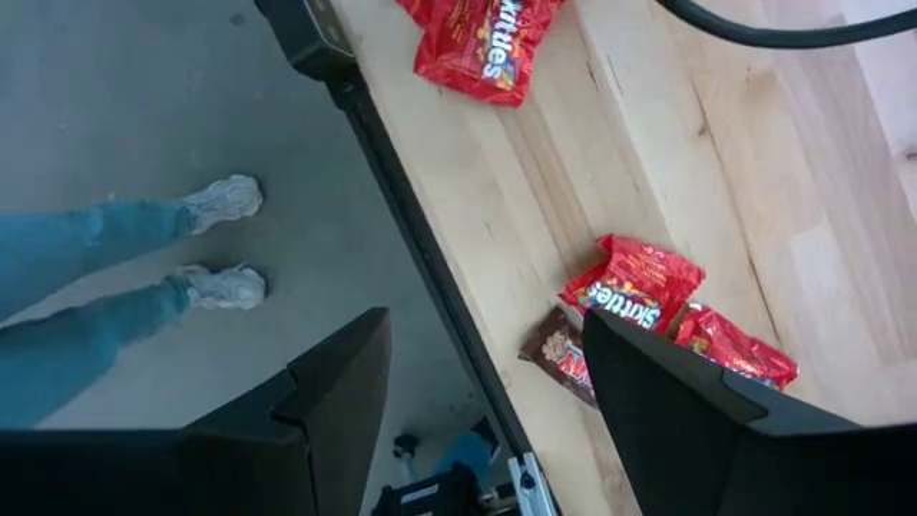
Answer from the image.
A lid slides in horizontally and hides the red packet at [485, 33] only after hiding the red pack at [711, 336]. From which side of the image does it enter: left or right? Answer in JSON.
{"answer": "right"}

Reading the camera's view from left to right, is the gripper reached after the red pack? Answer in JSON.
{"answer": "no"}

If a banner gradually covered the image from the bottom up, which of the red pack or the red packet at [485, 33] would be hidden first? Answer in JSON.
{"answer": "the red pack"}

